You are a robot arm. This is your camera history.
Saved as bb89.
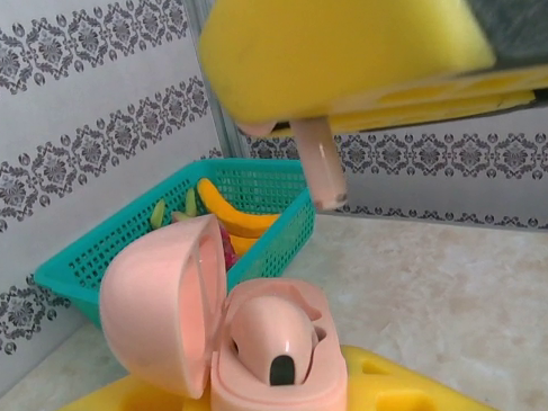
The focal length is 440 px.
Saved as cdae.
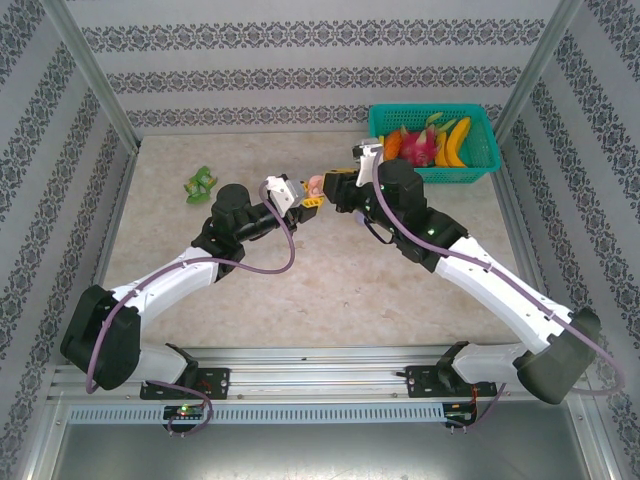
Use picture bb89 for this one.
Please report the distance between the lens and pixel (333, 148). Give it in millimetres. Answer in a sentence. The depth at pixel (333, 148) is 74 mm.
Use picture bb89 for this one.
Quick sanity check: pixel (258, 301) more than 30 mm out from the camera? yep
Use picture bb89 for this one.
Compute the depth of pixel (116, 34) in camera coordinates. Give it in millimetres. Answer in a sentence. The depth of pixel (116, 34) is 620 mm.
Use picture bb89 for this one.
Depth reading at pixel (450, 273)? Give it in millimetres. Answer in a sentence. Pixel (450, 273) lies at roughly 545 mm from the camera.
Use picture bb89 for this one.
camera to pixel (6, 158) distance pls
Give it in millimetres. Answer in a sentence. The depth of pixel (6, 158) is 502 mm.
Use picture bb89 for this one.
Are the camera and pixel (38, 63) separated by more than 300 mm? yep
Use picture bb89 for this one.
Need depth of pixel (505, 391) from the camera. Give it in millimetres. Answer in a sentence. As far as I can tell, pixel (505, 391) is 389 mm from the camera.
